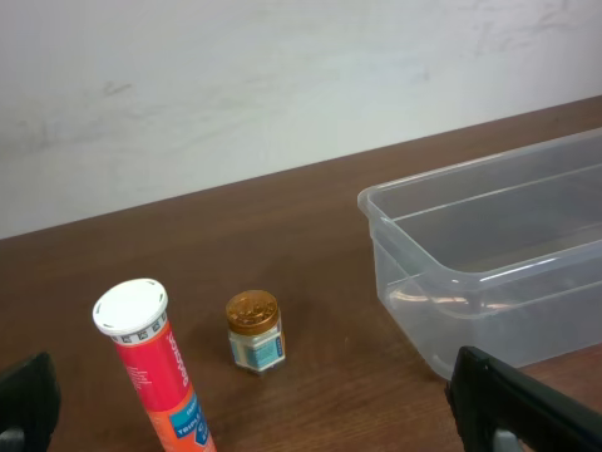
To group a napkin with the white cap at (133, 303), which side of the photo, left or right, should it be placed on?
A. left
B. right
A. left
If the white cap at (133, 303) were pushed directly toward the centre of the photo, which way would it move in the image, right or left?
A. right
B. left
A. right
